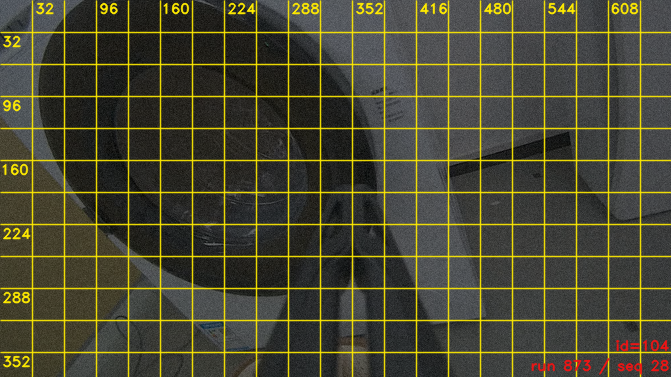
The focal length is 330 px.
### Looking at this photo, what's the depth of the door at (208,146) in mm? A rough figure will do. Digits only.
529

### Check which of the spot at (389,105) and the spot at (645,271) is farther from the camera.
spot at (645,271)

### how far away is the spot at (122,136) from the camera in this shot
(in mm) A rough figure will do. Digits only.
497

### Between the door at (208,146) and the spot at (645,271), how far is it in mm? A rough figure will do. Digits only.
787

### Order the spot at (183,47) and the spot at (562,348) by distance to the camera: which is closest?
spot at (183,47)

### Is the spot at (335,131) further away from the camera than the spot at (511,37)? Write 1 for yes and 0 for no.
0

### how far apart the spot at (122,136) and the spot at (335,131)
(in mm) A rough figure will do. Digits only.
342

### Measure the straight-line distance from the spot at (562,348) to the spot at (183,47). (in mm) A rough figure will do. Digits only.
709

